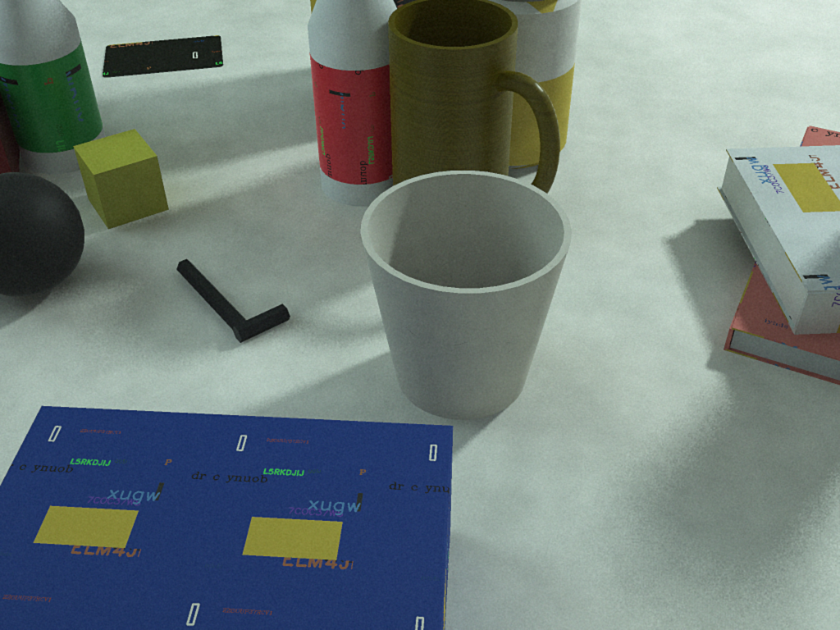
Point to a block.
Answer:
(121, 178)

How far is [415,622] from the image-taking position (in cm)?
27.2

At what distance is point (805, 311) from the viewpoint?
427 millimetres

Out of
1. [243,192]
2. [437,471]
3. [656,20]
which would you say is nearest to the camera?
[437,471]

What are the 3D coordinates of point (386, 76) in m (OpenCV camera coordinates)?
(-0.018, -0.127, 0.498)

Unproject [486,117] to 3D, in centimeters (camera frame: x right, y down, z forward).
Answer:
(3.3, -9.9, 47.1)

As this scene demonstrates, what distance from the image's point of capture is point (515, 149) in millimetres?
560

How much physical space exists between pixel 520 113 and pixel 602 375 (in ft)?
0.60

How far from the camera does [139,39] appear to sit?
0.72 metres

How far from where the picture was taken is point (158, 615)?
0.27m

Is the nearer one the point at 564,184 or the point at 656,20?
the point at 564,184

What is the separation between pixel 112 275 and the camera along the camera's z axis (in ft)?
1.63

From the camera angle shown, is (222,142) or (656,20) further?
(656,20)

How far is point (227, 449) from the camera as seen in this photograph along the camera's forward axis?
1.060 feet

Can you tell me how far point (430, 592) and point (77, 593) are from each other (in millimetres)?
106

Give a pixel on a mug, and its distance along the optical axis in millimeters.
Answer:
(461, 91), 457 millimeters

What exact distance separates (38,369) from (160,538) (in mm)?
184

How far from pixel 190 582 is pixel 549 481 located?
16.4 cm

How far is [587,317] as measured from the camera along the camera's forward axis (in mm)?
469
